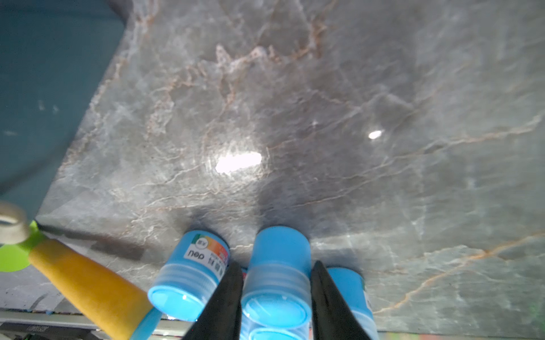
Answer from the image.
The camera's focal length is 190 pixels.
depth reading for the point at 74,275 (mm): 128
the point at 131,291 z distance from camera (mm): 126
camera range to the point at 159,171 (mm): 101
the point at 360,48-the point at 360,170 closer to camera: point at 360,48
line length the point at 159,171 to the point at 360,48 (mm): 104
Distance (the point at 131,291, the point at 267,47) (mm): 159
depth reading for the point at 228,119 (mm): 81
